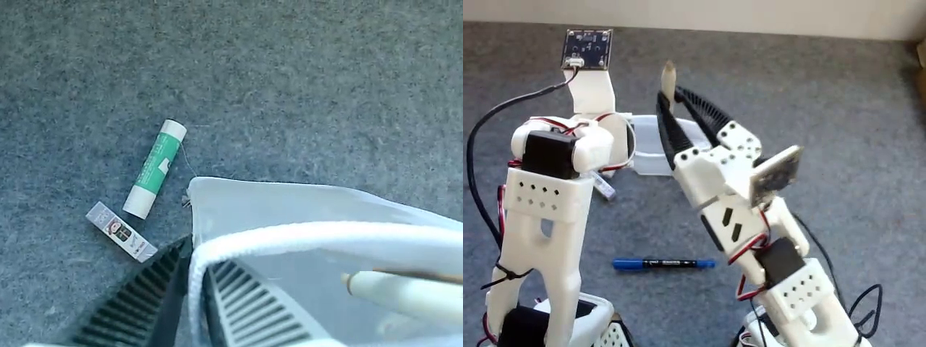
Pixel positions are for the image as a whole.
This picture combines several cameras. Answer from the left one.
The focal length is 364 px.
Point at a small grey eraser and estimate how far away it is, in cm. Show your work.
Pixel: (120, 231)
Opposite edges: (114, 241), (128, 225)
Size in pixels = sqrt((128 - 114)**2 + (241 - 225)**2) = 21 px
True size ~ 1.6 cm
Distance from the camera = focal length * true size / size in pixels = 364 * 1.6 / 21 = 27.7 cm
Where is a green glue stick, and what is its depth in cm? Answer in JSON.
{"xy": [155, 169], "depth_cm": 27.5}
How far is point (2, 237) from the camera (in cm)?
27.5
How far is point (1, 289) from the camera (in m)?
0.270
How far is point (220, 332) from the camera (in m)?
0.093
